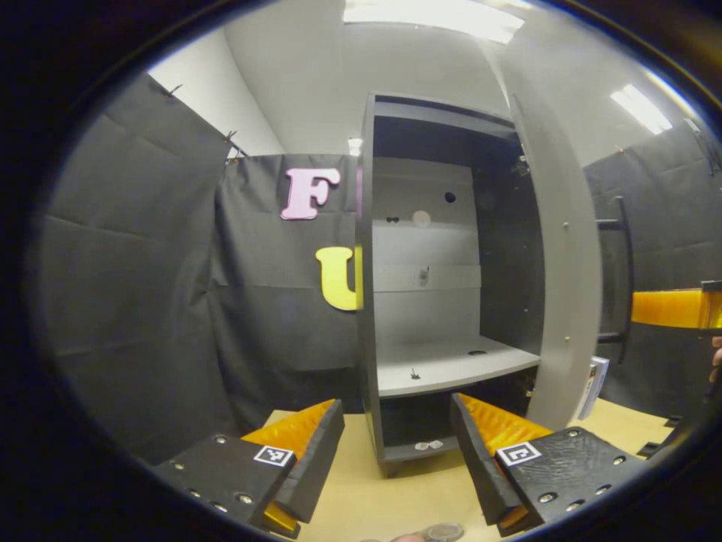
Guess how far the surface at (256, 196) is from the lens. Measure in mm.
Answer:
1053 millimetres
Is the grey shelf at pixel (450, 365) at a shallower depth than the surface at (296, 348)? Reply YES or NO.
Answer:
YES
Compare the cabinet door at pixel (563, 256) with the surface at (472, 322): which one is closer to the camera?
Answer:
the cabinet door at pixel (563, 256)
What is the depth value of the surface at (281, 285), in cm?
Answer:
97.6 centimetres
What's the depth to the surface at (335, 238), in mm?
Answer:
1068 millimetres
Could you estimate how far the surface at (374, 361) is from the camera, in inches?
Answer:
13.6 inches
